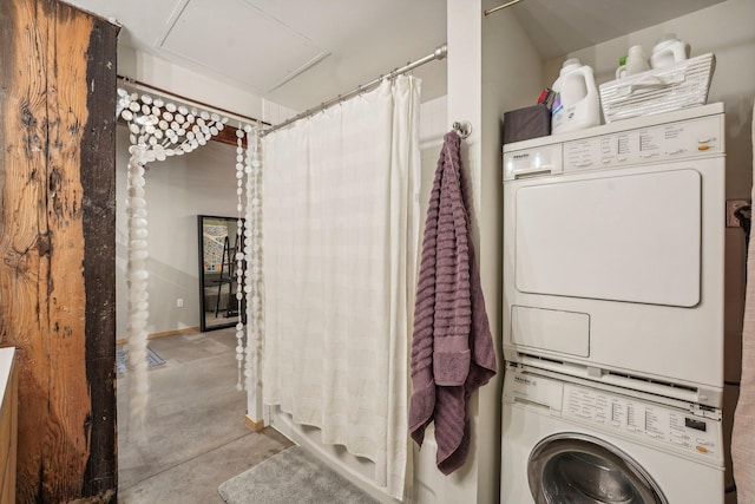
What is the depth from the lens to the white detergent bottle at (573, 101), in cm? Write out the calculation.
Edges: (574, 58), (574, 131)
True size across the view ≈ 28.3 cm
Size in the image = 131 − 58 = 73 px
Focal length ≈ 310 px
Distance from the camera = focal length × true size ÷ size in the image = 310 × 28.3 ÷ 73 = 120.2 cm
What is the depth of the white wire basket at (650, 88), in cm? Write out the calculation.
Edges: (601, 105), (713, 73)
True size across the view ≈ 37.9 cm
Size in the image = √((713 − 601)² + (105 − 73)²) = 116 px
Distance from the camera = focal length × true size ÷ size in the image = 310 × 37.9 ÷ 116 = 101.3 cm
